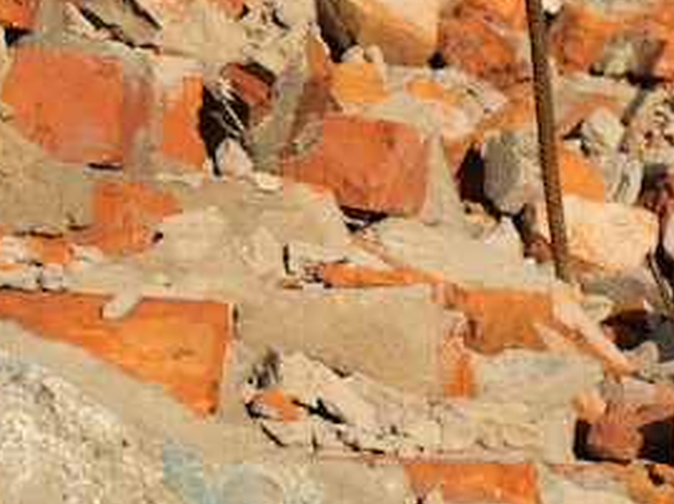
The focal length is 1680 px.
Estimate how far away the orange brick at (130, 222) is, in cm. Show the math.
Edges: (66, 236), (180, 206)
Real span ≈ 24.0 cm
Apparent span = sqrt((180 - 66)^2 + (236 - 206)^2) = 118 px
Distance from the camera = focal length * real span / apparent span = 1680 * 24.0 / 118 = 341.7 cm
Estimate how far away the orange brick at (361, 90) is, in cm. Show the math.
Edges: (329, 88), (386, 88)
Real span ≈ 20.1 cm
Apparent span = 386 - 329 = 57 px
Distance from the camera = focal length * real span / apparent span = 1680 * 20.1 / 57 = 592.4 cm
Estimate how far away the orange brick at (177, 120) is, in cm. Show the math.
Edges: (178, 56), (181, 166)
Real span ≈ 24.7 cm
Apparent span = sqrt((181 - 178)^2 + (166 - 56)^2) = 110 px
Distance from the camera = focal length * real span / apparent span = 1680 * 24.7 / 110 = 377.2 cm
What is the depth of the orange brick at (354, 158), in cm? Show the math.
Edges: (278, 167), (428, 193)
Real span ≈ 37.4 cm
Apparent span = sqrt((428 - 278)^2 + (193 - 167)^2) = 152 px
Distance from the camera = focal length * real span / apparent span = 1680 * 37.4 / 152 = 413.4 cm
